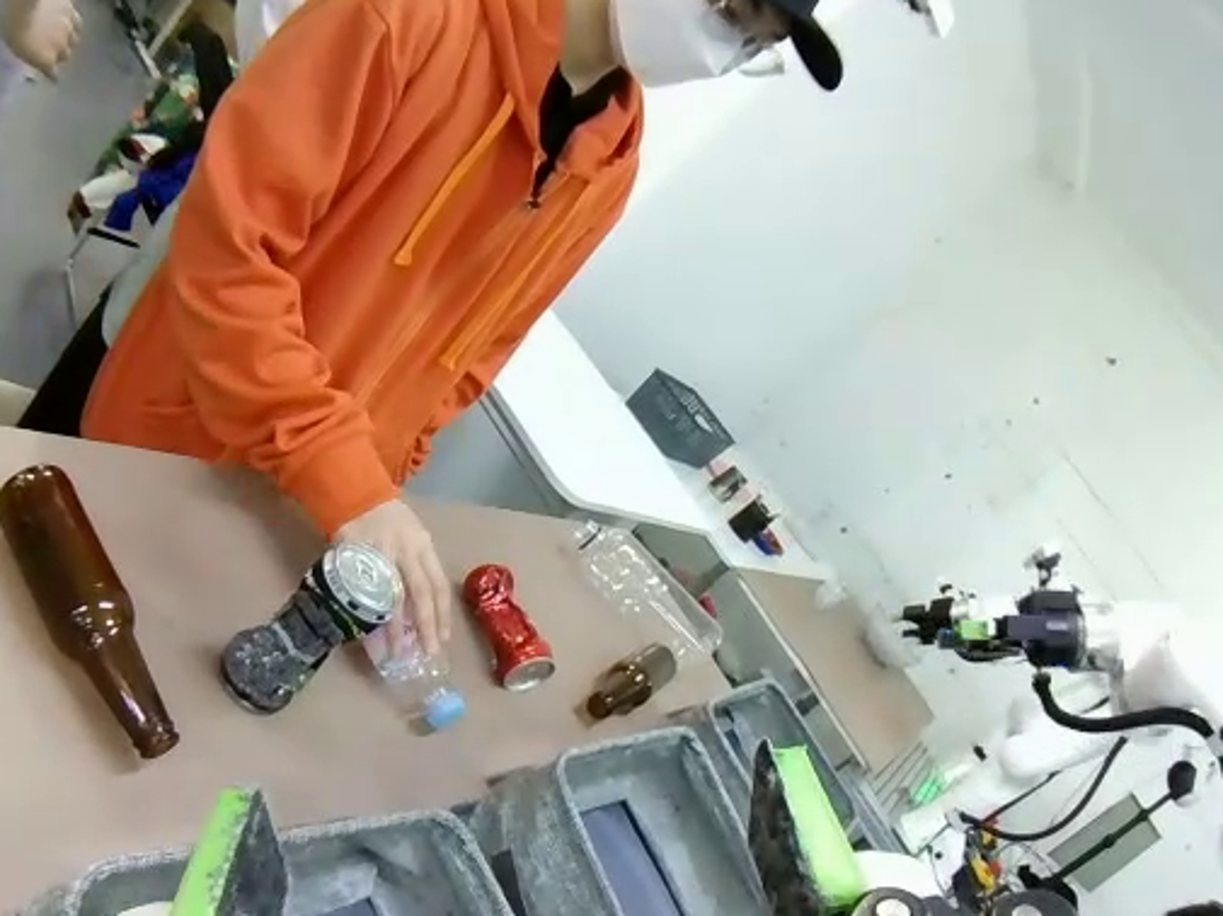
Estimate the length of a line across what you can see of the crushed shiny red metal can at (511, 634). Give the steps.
Real span ≈ 12.6 cm
Opposite edges: (482, 564), (531, 683)
Span in the image = sqrt((531 - 482)^2 + (683 - 564)^2) = 129 px
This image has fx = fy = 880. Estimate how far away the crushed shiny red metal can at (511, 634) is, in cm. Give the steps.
Distance from the camera = focal length * real span / span in the image = 880 * 12.6 / 129 = 86.0 cm
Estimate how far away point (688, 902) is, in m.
0.759
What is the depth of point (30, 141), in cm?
250.5
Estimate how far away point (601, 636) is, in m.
1.035
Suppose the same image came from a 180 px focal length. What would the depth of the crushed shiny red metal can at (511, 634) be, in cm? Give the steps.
Distance from the camera = focal length * real span / span in the image = 180 * 12.6 / 129 = 17.6 cm
